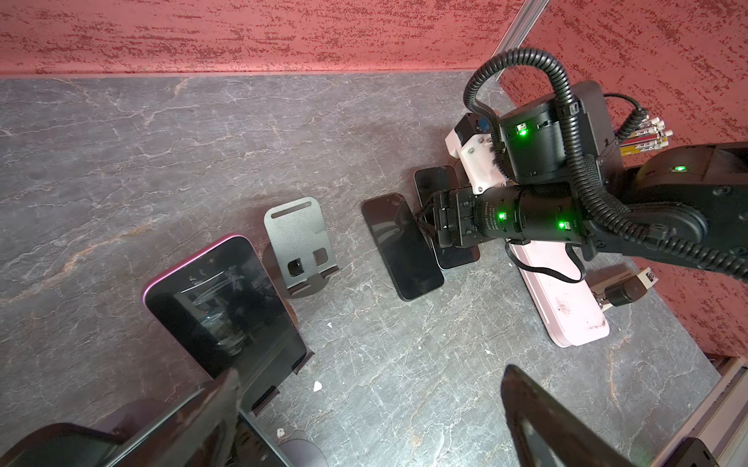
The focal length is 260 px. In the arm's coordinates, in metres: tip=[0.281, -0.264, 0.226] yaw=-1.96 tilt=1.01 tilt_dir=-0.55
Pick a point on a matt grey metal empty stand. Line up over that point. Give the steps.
Matt grey metal empty stand: at (297, 238)
Where the gripper would land: (318, 392)
Gap right in the image ≈ -0.038 m
Gap up in the image ≈ 0.125 m
Image right, in the arm's axes = (cos(yaw), sin(yaw)) = (cos(-1.96), sin(-1.96)) = (-0.379, -0.925)
Image up, in the arm's axes = (-sin(yaw), cos(yaw)) = (0.925, -0.379)
Move = gap right * image right + gap up * image up = -0.038 * (-0.379, -0.925) + 0.125 * (0.925, -0.379) = (0.130, -0.012) m
Goal = tip + move = (0.281, -0.264) + (0.130, -0.012) = (0.411, -0.276) m
Distance to move = sqrt(0.130^2 + (-0.012)^2) = 0.131 m
Lined up before the move (within 0.02 m)? 0.131 >= 0.02, so no
